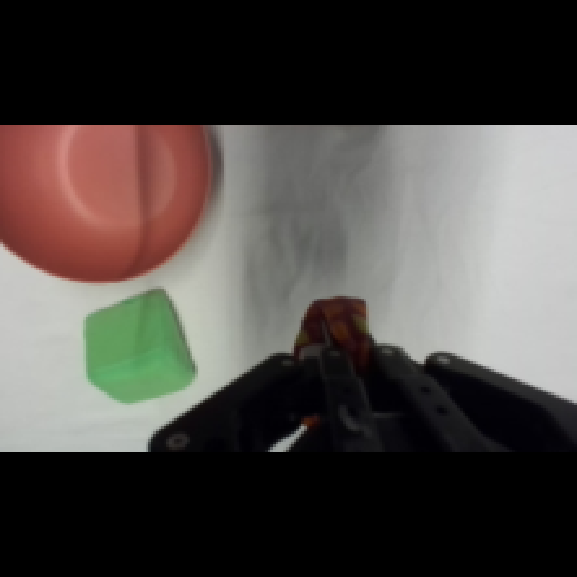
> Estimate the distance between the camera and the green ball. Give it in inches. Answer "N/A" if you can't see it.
N/A
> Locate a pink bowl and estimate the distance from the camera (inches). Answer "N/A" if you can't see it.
(x=100, y=198), 11.0 inches
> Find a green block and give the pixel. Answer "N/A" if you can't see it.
(x=139, y=346)
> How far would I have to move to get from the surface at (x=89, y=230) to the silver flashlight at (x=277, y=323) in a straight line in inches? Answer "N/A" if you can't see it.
N/A
